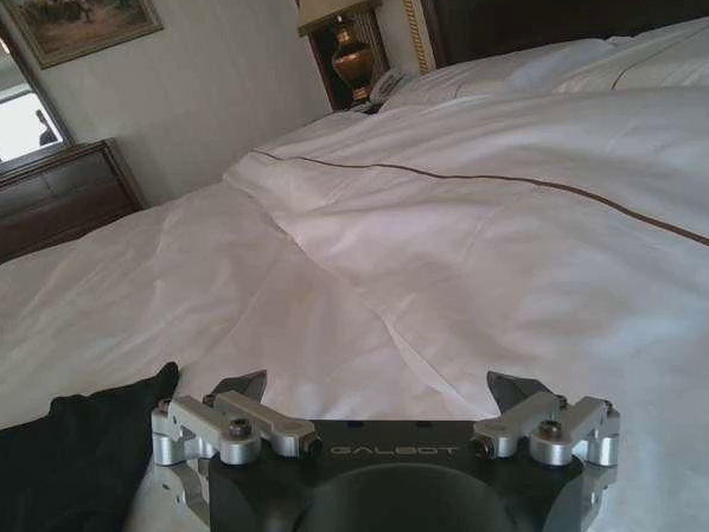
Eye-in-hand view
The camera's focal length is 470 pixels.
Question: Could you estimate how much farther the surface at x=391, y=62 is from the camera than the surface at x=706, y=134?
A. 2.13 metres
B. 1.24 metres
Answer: A.

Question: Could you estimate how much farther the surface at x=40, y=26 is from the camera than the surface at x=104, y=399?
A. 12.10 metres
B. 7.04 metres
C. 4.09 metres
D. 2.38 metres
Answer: D.

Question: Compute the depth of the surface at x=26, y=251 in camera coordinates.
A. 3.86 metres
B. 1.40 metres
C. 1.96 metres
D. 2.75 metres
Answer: D.

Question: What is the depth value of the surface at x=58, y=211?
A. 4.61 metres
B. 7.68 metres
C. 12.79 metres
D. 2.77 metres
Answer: D.

